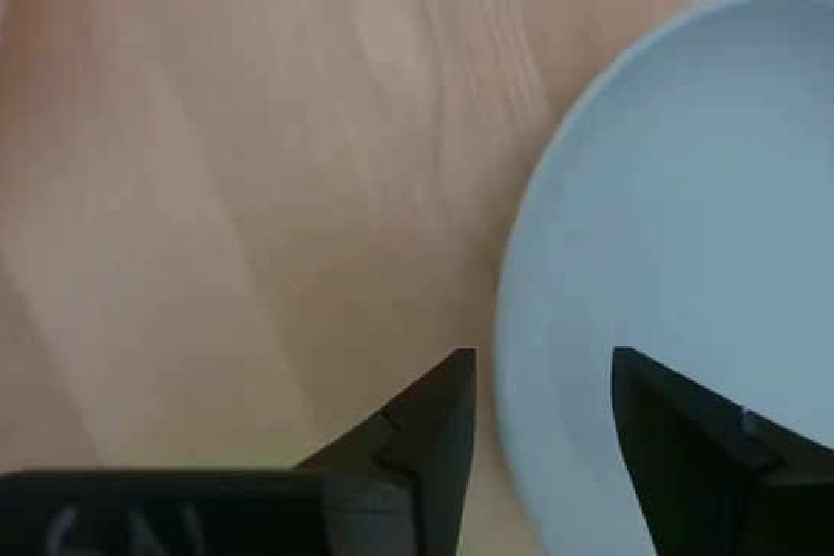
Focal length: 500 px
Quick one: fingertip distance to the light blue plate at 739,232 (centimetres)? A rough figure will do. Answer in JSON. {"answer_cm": 8}
